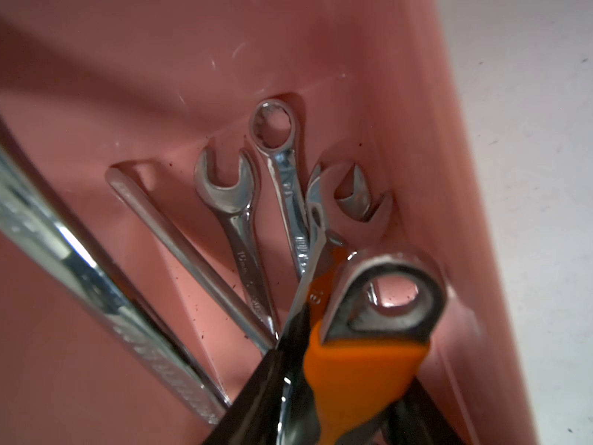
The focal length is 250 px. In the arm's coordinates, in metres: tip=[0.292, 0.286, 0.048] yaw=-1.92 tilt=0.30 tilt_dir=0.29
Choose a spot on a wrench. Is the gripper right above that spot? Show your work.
Wrench: at (364, 359)
Spot straight below the gripper: (328, 364)
Gap right in the picture: about 0.013 m
Gap up in the picture: about 0.026 m
Picture right, in the arm's axes = (cos(yaw), sin(yaw)) = (cos(-1.92), sin(-1.92)) = (-0.342, -0.940)
Picture up, in the arm's axes = (-sin(yaw), cos(yaw)) = (0.940, -0.342)
Move = gap right * picture right + gap up * picture up = 0.013 * (-0.342, -0.940) + 0.026 * (0.940, -0.342) = (0.020, -0.021) m
New position = tip + move = (0.292, 0.286) + (0.020, -0.021) = (0.312, 0.265) m
Length of the move = sqrt(0.020^2 + (-0.021)^2) = 0.029 m
Lined up (within 0.02 m)? 0.029 >= 0.02, so no
